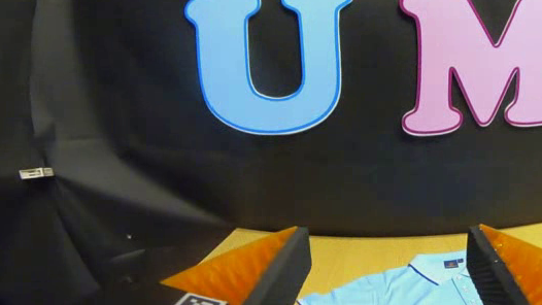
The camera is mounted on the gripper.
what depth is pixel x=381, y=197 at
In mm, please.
Estimated at 669 mm.
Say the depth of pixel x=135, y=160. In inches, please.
The camera is 31.3 in from pixel x=135, y=160.
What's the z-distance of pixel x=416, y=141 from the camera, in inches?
Estimated at 23.5 in.
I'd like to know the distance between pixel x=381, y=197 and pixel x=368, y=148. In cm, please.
Just about 13.0 cm.
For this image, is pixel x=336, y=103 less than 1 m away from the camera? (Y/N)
Y
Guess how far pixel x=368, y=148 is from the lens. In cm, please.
The camera is 63.3 cm from pixel x=368, y=148.
